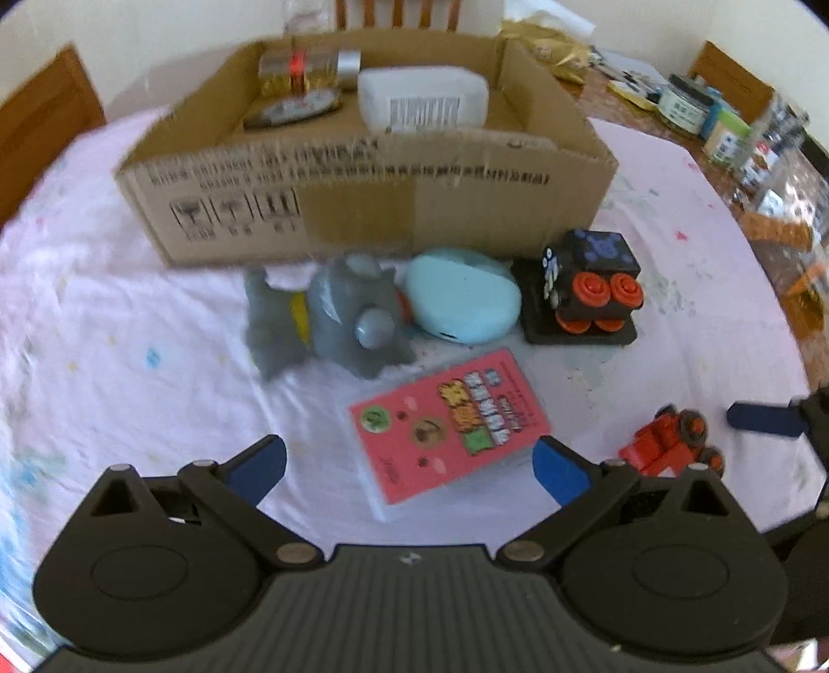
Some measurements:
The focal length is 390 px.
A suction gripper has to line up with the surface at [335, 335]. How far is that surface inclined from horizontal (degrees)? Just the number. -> 60
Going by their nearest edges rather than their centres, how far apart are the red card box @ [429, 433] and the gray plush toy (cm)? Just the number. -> 1
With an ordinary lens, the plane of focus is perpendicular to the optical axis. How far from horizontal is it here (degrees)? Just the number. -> 30
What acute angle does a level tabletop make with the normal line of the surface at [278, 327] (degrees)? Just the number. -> 66
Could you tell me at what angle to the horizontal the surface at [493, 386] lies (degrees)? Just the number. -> 3
